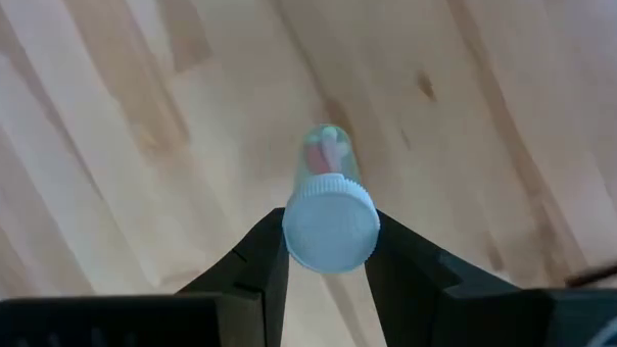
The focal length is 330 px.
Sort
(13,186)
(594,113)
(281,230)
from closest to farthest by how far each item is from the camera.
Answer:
(281,230), (594,113), (13,186)

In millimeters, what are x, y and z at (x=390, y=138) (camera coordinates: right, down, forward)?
(61, -26, 251)

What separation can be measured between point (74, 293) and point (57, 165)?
4.25 inches

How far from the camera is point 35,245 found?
0.886 ft

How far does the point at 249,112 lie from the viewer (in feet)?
0.824

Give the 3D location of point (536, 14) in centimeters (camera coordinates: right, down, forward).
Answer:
(16.1, -11.2, 23.5)

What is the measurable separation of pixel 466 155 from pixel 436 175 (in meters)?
0.026

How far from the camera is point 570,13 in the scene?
0.234 m

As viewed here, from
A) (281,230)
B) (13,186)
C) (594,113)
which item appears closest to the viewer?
(281,230)

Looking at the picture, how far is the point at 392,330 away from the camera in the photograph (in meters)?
0.082

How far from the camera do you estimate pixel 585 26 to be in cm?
23.5

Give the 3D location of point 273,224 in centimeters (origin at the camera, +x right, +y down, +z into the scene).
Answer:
(-1.0, 1.4, 9.1)

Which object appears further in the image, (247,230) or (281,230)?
(247,230)

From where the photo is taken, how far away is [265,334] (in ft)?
0.202

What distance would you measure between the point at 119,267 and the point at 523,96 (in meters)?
0.341

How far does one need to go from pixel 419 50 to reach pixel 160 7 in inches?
7.60

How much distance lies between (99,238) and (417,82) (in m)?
0.278

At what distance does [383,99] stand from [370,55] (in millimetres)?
33

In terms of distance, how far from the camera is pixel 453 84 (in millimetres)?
244

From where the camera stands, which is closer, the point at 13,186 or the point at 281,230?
the point at 281,230

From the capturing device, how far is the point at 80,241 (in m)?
0.268

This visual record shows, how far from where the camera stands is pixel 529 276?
26.1cm
